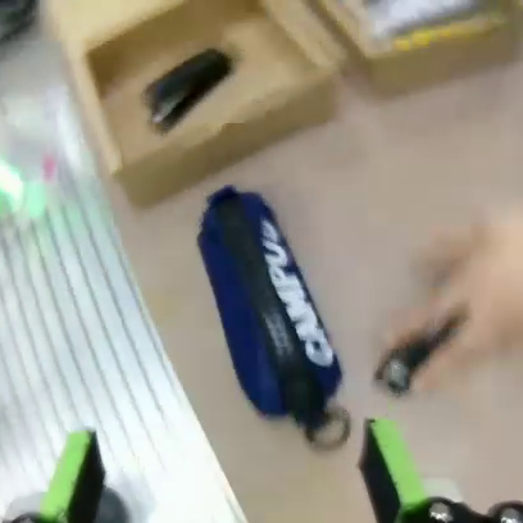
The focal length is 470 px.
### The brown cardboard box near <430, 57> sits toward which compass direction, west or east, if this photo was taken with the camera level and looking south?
west

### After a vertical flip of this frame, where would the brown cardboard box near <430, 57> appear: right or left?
right

